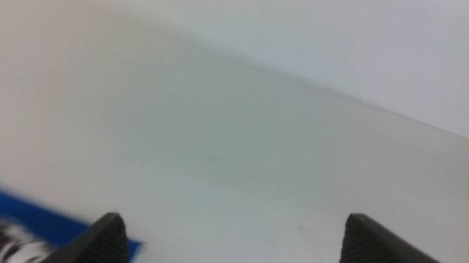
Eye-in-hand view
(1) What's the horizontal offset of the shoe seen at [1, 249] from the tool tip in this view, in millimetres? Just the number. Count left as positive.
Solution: 203
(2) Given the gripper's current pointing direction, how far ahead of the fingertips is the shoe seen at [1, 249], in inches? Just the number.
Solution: 6.9
